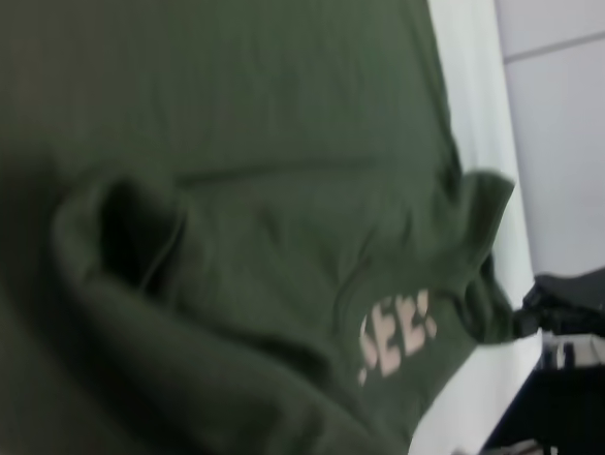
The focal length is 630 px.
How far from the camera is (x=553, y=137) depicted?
874 mm

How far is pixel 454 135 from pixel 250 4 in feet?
1.168

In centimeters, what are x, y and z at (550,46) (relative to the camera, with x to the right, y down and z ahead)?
(33.7, -24.7, 86.7)

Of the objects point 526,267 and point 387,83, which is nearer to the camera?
point 387,83

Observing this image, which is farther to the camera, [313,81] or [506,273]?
[506,273]

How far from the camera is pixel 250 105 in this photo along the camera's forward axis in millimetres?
311

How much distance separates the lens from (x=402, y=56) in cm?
51.4

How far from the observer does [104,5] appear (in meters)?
0.234

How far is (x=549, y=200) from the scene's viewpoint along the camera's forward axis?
34.79 inches

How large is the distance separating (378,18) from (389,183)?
0.130 meters

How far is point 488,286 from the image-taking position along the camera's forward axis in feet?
2.141

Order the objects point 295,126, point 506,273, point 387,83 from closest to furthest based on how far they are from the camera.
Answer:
point 295,126
point 387,83
point 506,273

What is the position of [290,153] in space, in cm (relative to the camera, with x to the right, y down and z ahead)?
(-0.6, -4.0, 34.1)

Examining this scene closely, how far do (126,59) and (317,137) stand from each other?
0.487 feet

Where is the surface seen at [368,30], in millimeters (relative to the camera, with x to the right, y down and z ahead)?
(47, -143, 458)

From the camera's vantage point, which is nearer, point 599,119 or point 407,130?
point 407,130

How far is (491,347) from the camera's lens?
0.643 metres

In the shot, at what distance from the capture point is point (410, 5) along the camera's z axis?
1.818 ft

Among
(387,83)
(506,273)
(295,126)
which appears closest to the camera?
(295,126)

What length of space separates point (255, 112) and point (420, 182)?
23.5 centimetres

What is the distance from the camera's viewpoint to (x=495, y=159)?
2.574 ft

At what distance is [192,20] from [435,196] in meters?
0.315

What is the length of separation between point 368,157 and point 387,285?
8.8 cm
